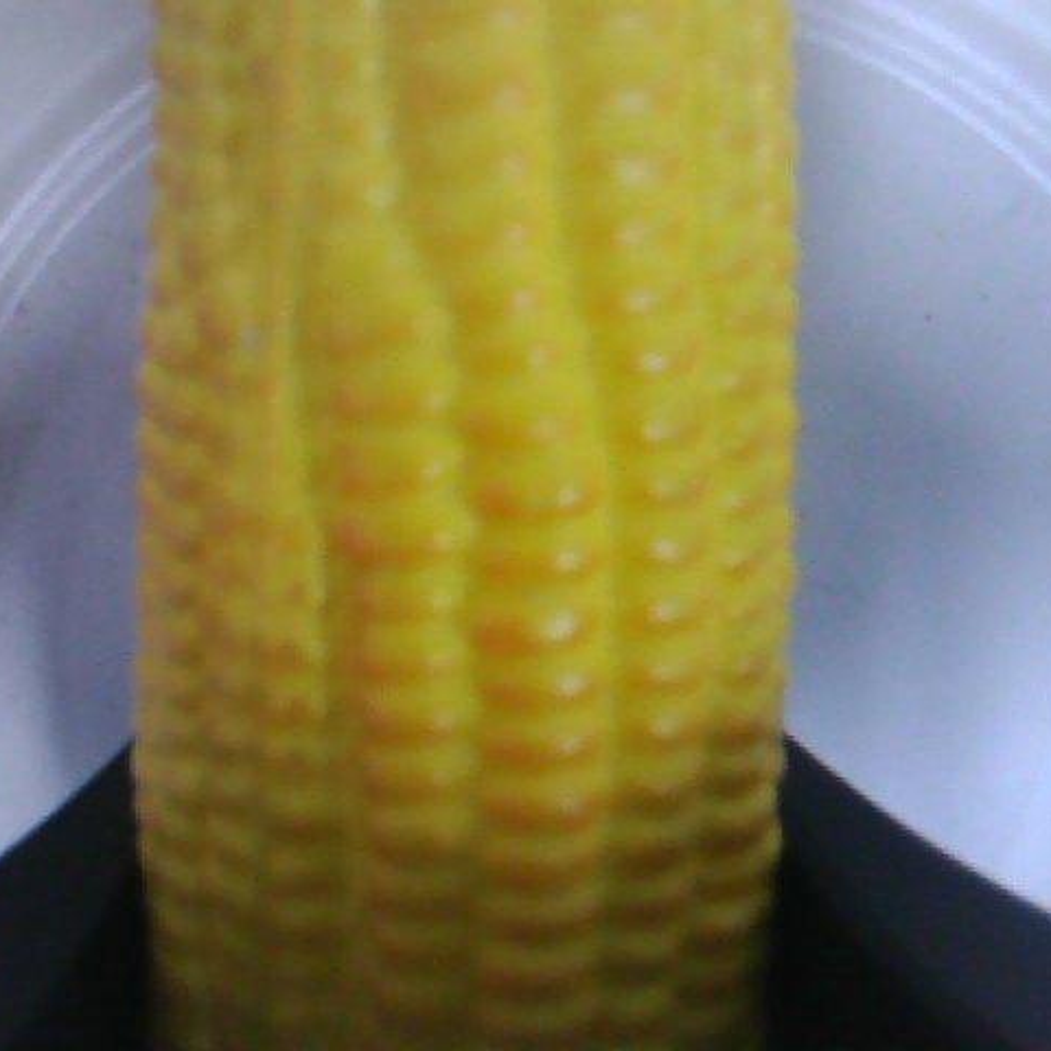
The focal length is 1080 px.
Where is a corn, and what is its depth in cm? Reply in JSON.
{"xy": [471, 410], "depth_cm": 6.9}
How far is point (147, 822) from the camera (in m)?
0.081
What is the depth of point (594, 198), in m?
0.068
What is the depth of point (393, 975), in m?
0.073
